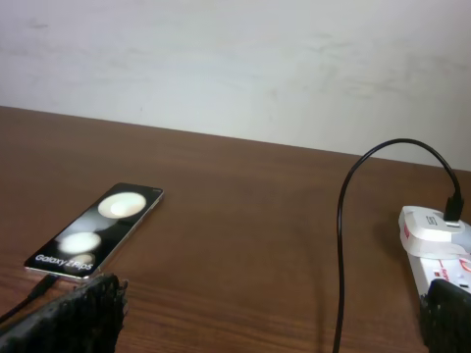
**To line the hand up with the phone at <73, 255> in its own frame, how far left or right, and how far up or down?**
It's 20.8 cm left and 13.7 cm down.

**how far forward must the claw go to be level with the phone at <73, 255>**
Around 18.6 cm forward.

